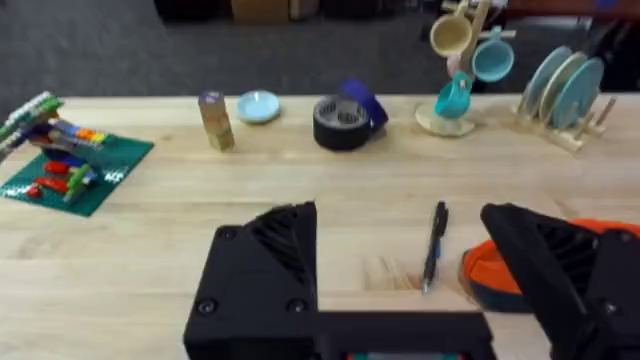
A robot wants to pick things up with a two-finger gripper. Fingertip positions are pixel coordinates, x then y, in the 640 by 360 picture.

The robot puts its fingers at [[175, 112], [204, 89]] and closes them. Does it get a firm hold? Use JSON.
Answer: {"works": false, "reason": "misses"}

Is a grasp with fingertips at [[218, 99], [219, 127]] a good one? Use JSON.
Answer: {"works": true}

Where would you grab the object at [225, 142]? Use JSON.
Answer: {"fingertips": [[196, 121], [234, 109]]}

